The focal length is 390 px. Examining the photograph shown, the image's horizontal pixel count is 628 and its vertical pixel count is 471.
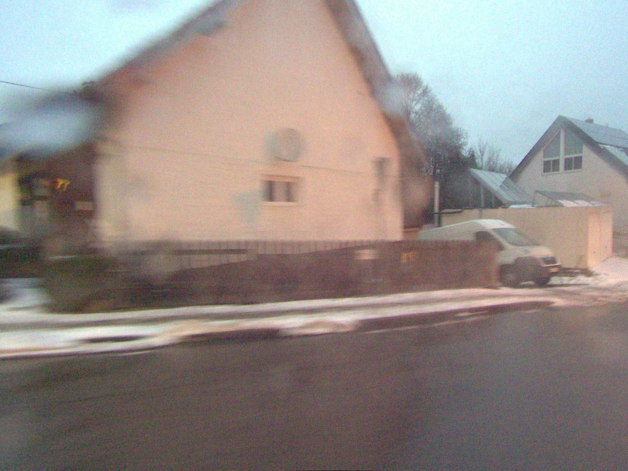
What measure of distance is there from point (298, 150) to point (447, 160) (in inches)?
554

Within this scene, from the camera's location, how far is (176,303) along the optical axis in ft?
24.7

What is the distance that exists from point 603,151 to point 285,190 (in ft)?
98.2

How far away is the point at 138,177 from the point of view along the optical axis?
24.8 feet

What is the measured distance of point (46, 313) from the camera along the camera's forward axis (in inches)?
276

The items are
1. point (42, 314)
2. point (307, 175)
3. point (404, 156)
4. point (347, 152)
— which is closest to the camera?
point (42, 314)

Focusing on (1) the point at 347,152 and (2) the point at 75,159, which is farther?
(1) the point at 347,152

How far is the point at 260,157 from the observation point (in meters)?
9.66

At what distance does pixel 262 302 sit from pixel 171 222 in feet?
8.03

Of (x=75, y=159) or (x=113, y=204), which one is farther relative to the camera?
(x=75, y=159)

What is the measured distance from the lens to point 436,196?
19.3 metres

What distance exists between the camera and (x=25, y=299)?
749cm

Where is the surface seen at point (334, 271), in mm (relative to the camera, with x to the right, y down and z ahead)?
(445, 746, 8274)

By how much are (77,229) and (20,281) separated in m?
1.76

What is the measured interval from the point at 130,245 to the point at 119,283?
2.31 feet

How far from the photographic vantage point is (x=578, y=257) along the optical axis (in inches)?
559

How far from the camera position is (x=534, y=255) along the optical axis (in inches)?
466

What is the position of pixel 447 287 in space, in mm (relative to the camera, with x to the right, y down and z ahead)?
(3353, 1252, 9522)

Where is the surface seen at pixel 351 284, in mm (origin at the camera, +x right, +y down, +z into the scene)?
(820, 1044, 8442)

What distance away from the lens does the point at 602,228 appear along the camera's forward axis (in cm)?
1714

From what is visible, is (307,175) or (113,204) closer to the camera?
(113,204)

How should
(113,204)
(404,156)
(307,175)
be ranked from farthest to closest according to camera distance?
(404,156) → (307,175) → (113,204)

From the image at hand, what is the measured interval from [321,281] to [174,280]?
9.48 feet
